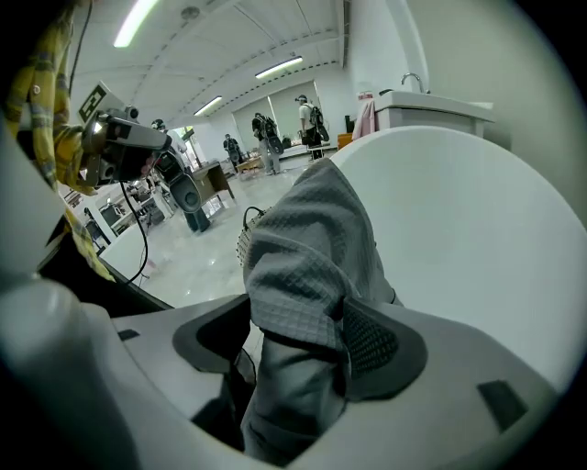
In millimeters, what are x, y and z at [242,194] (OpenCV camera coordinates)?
(-1025, -761, 2672)

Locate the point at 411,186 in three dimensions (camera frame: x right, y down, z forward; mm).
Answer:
(245, -93, 230)

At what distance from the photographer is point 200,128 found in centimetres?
416.6

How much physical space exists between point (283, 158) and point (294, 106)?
1.966 meters

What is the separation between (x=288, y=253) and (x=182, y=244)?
2.241 meters

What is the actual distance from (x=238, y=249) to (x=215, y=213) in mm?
2087

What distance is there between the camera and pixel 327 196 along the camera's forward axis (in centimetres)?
11.9

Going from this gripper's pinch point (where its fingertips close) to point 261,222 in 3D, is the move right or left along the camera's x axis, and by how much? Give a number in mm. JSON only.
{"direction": "left", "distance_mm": 21}

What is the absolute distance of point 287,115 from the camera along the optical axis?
162.10 inches

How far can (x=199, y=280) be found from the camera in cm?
103.9

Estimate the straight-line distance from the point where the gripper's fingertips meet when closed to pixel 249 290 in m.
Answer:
0.030

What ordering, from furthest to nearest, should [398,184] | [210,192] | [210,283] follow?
1. [210,192]
2. [210,283]
3. [398,184]

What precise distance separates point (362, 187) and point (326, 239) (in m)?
0.151

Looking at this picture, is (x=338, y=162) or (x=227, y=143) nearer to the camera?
(x=338, y=162)

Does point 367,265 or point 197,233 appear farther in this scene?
point 197,233

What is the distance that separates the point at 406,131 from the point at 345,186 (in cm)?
30.2

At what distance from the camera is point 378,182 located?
8.51 inches

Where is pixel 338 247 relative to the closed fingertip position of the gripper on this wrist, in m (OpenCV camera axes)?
(0.044, -0.040, 0.003)

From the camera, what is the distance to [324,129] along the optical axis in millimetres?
3003

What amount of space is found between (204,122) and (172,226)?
465.8 cm

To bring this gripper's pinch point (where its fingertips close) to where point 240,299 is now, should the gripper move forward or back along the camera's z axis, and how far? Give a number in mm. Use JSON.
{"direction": "back", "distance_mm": 32}

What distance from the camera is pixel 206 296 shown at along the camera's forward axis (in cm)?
88.1

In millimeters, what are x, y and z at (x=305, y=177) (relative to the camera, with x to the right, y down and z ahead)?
(13, -58, 142)

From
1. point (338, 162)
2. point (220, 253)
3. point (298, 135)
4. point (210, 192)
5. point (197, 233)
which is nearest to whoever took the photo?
point (338, 162)

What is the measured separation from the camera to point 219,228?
1.725 meters

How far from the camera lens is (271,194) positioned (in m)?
2.182

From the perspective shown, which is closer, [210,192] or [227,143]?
[210,192]
